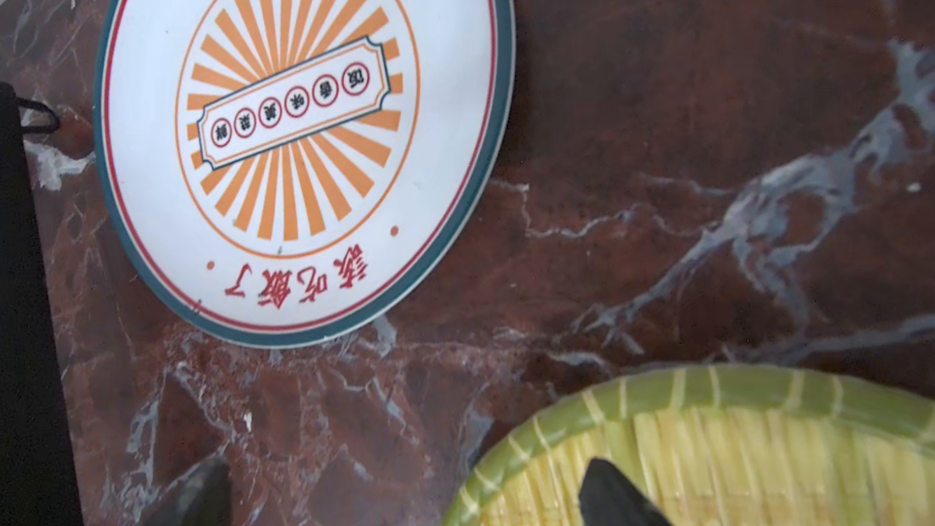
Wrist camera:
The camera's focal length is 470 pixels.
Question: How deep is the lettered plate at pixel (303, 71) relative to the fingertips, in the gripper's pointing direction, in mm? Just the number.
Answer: 122

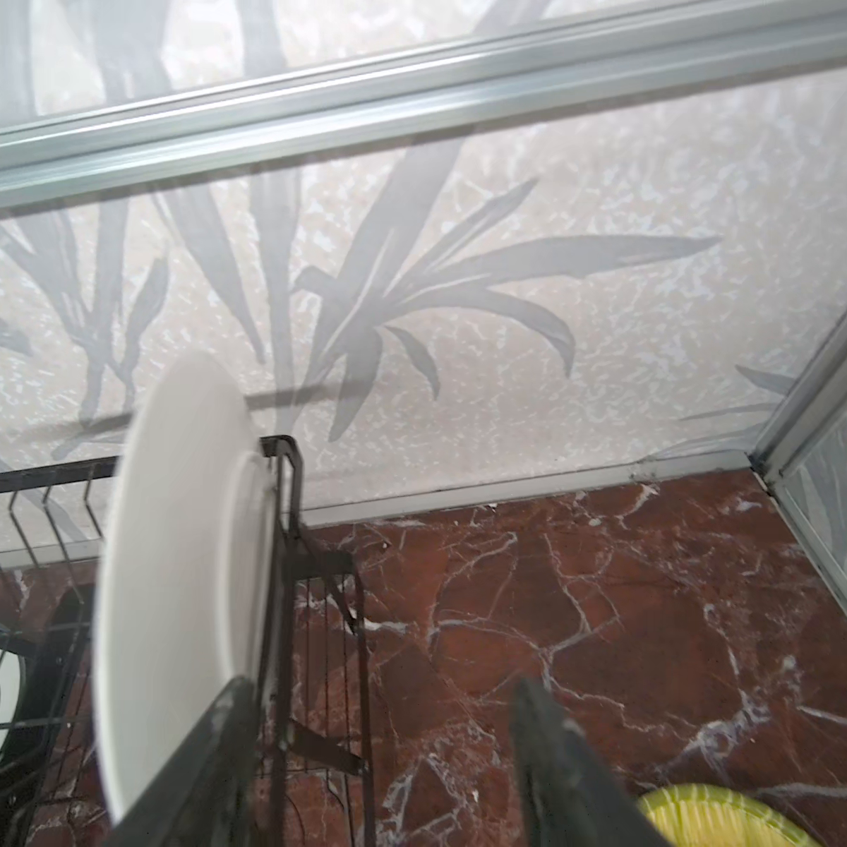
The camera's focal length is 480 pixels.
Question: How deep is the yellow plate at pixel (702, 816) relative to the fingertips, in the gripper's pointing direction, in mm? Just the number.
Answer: 127

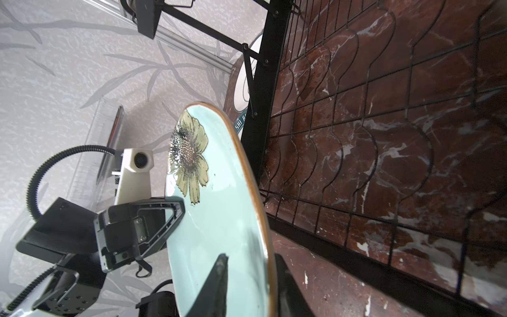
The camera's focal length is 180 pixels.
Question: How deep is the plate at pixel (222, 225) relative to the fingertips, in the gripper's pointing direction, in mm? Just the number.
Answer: 46

